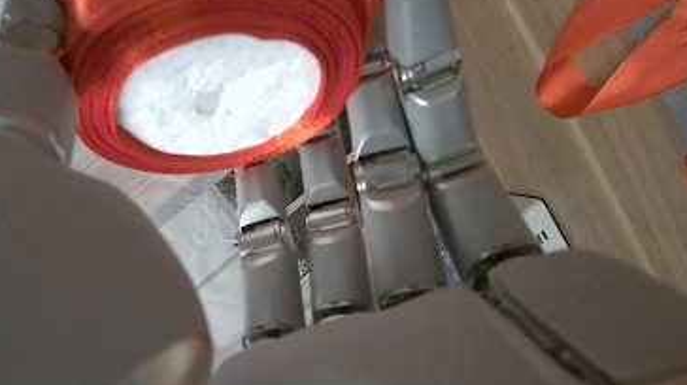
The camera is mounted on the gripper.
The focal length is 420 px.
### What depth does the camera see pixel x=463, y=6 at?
50.3 cm

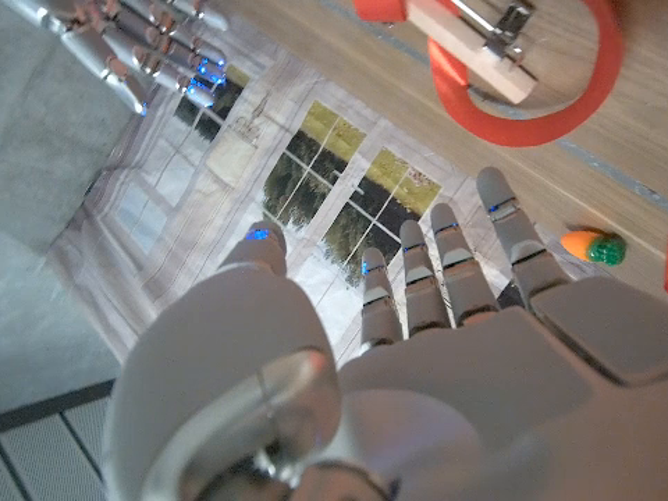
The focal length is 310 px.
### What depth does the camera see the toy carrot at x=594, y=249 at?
39.2 cm

